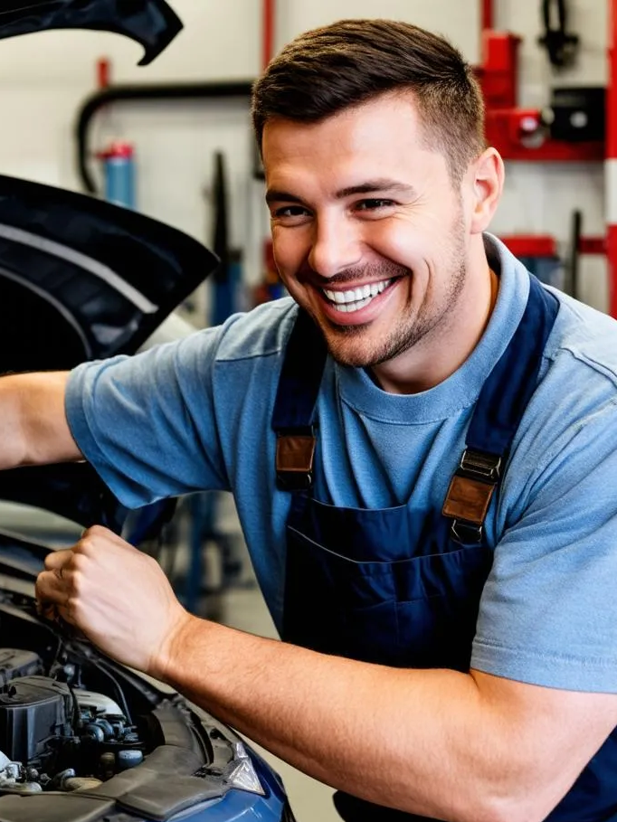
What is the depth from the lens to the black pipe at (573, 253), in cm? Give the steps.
Opposite edges: (579, 209), (570, 295)
Actual size across the line of sight ≈ 33.7 cm
Size in pixels = √((579 − 570)² + (295 − 209)²) = 86 px
Focal length ≈ 1290 px
Distance from the camera = focal length × actual size / size in pixels = 1290 × 33.7 / 86 = 505.5 cm
